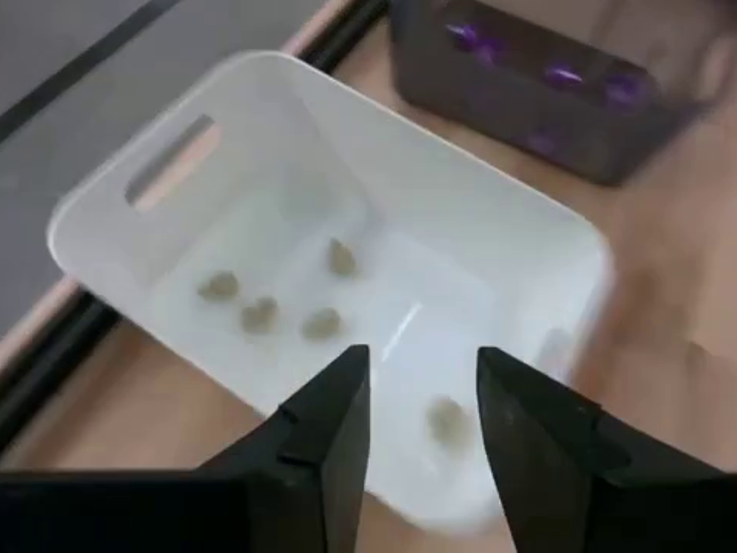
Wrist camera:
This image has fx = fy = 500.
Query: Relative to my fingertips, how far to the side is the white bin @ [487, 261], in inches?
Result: The lateral offset of the white bin @ [487, 261] from the gripper fingertips is 1.8 inches to the right.
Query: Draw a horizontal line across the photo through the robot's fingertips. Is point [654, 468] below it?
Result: Yes.
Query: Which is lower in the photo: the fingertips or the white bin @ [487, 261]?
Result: The fingertips are lower in the photo.
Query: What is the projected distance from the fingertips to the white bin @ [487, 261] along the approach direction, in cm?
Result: The along-axis distance from the fingertips to the white bin @ [487, 261] works out to 15.3 centimeters.
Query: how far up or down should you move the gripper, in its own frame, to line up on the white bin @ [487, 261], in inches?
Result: The TCP, moving up or down in the gripper's own frame to center on the white bin @ [487, 261], needs to go 1.0 inches down.
